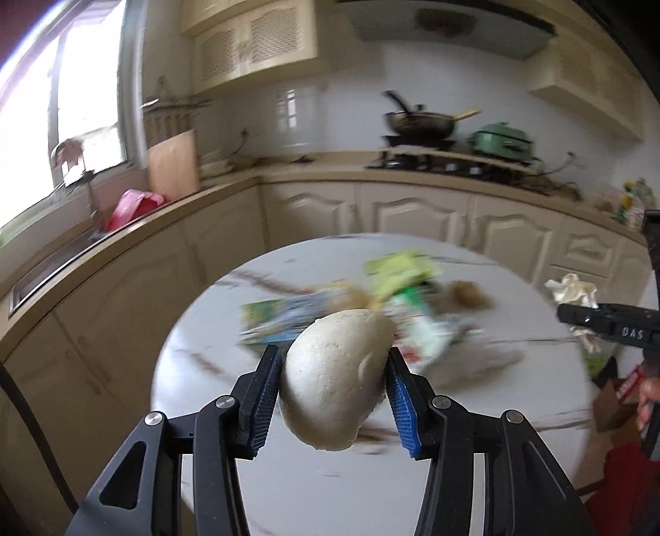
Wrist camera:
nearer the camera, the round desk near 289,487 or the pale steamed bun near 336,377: the pale steamed bun
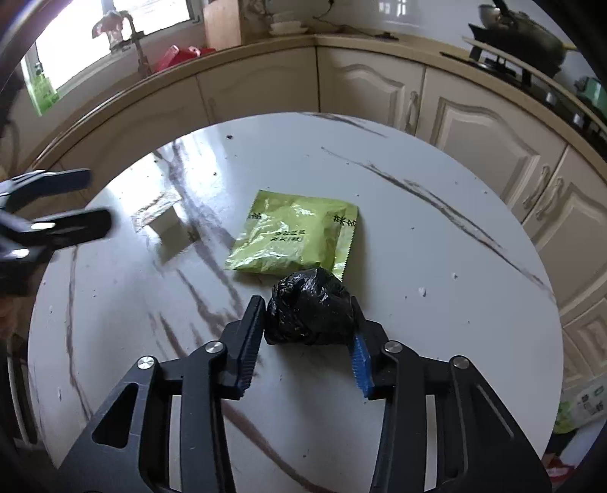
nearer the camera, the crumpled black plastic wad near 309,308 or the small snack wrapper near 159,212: the crumpled black plastic wad
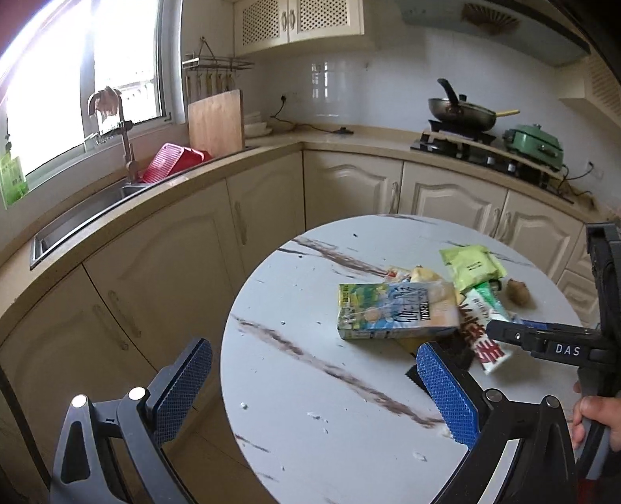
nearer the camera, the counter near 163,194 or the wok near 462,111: the counter
